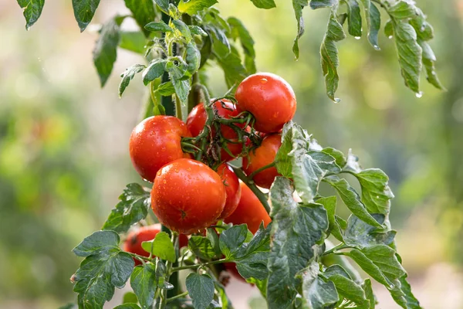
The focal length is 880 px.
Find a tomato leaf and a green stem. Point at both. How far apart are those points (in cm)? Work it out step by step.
Tomato leaf: pixel (106, 49), depth ≈ 99.3 cm
Green stem: pixel (197, 265), depth ≈ 78.0 cm
Offset across the image ≈ 24.4 cm
Depth offset = 99.3 - 78.0 = 21.3 cm
Distance = √(offset across the image² + depth offset²) = √(24.4² + 21.3²) = 32.4 cm
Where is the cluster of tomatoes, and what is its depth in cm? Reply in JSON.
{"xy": [218, 183], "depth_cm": 76.0}
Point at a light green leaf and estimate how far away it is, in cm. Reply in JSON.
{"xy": [160, 246], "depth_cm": 78.0}
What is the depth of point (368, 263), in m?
0.745
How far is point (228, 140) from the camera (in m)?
0.783
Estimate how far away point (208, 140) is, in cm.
78.7
